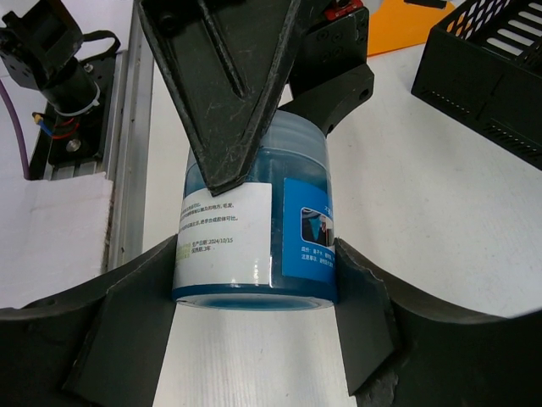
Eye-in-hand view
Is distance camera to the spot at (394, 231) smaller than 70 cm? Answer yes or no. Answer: yes
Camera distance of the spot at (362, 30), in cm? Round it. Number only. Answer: 18
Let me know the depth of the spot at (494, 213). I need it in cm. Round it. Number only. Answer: 33
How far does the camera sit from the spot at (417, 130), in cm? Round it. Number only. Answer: 38
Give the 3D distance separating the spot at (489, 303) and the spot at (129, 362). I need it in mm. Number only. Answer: 308
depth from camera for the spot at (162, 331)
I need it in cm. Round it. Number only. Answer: 12
